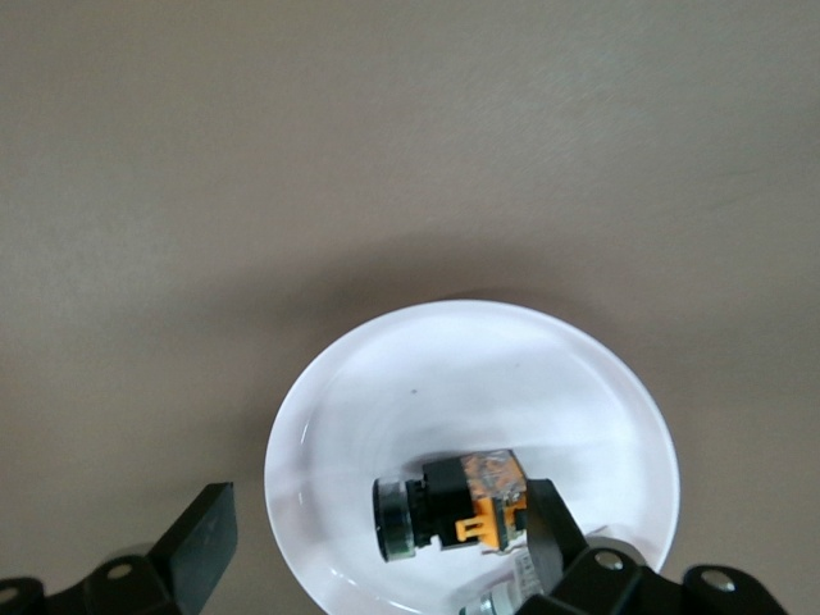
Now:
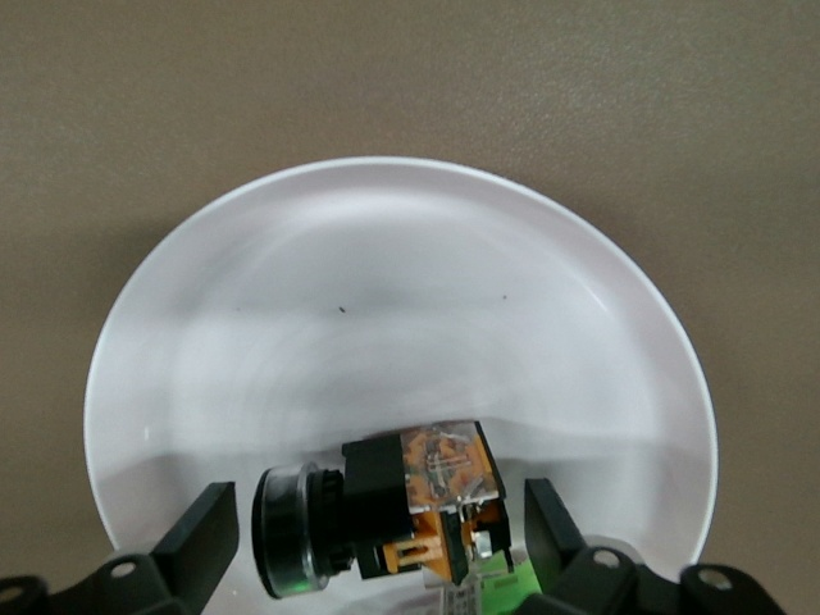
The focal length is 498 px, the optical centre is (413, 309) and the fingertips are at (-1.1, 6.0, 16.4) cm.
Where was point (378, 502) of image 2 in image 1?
[451, 496]
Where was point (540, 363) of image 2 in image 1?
[548, 402]
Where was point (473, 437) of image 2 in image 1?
[508, 459]
